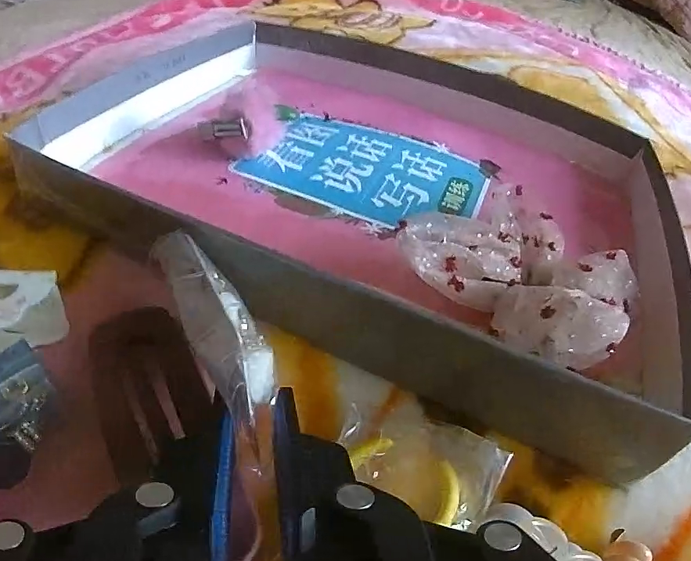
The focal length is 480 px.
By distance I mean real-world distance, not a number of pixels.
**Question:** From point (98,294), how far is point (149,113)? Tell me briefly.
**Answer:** Straight line: 0.143 m.

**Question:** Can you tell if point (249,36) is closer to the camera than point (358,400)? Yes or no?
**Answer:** No

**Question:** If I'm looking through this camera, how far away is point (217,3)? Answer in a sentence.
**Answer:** That's 0.504 m.

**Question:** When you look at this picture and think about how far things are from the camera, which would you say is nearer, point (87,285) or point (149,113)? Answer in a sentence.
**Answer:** Pretty sure it's point (87,285).

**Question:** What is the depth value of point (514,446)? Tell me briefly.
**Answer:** 0.147 m or so.

